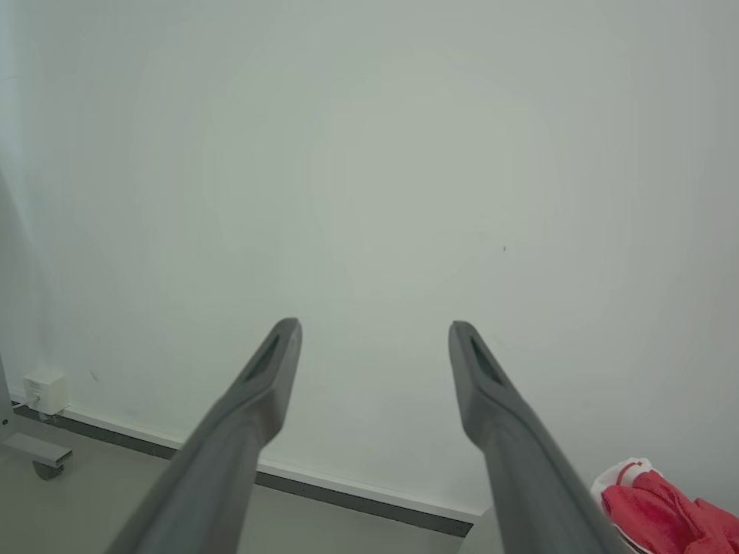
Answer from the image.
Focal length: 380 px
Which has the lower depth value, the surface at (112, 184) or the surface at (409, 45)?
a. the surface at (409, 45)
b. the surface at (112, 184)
a.
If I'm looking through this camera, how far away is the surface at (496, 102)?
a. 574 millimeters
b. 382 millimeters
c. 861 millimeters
a.
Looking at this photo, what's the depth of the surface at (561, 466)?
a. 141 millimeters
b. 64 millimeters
b.
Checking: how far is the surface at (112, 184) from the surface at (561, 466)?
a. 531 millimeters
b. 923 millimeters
b.
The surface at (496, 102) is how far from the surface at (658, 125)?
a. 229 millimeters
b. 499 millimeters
a.
